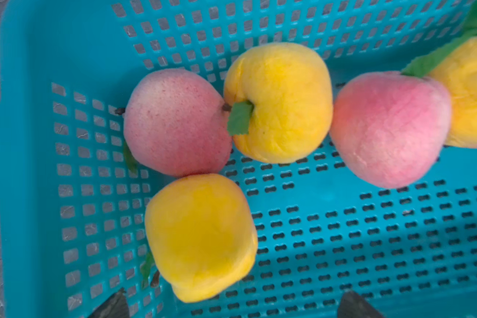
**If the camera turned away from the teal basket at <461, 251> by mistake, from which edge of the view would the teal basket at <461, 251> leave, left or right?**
right

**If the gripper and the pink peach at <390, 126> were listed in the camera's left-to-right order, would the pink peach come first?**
no

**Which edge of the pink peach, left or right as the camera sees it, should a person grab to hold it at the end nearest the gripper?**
left

